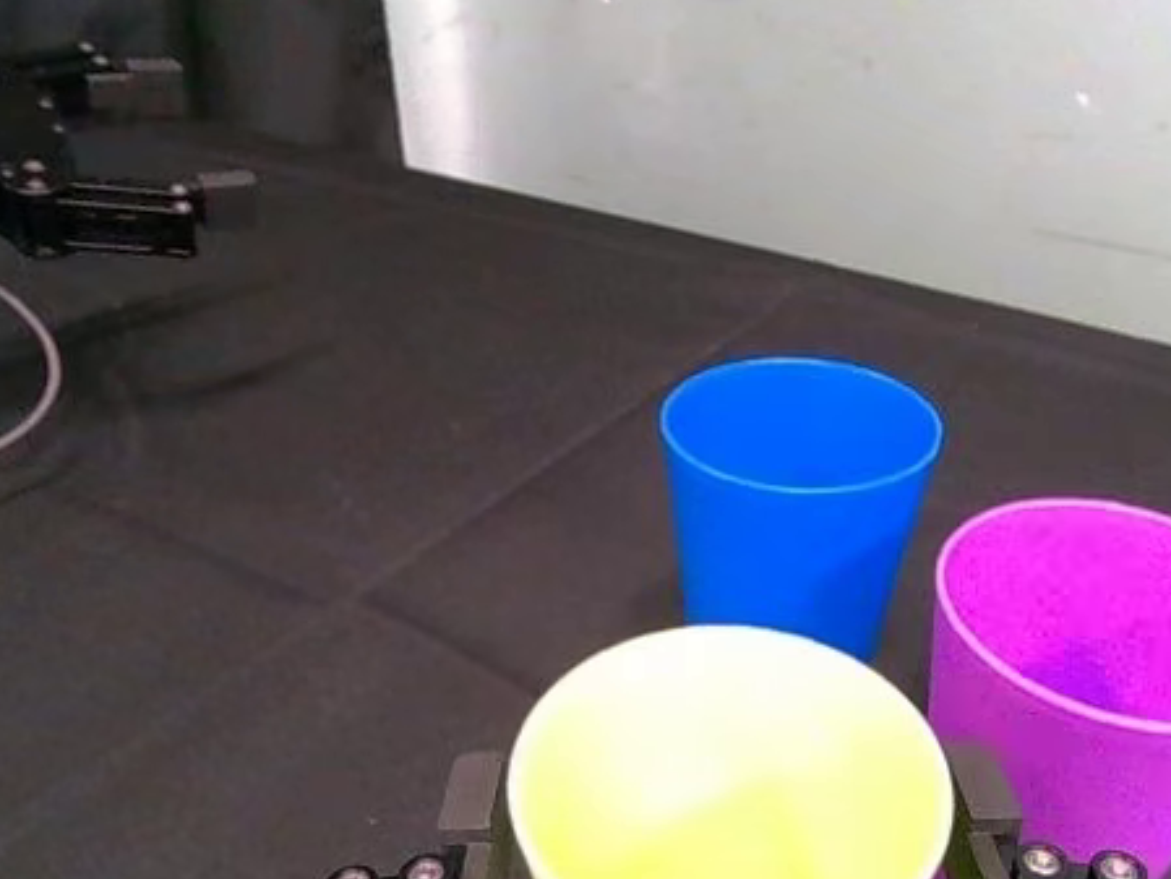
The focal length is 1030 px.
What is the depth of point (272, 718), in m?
0.272
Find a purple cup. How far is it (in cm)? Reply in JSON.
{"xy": [1120, 650], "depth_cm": 21.6}
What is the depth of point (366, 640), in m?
0.298
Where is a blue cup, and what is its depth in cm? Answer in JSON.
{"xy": [799, 460], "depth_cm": 27.4}
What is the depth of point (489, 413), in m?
0.410
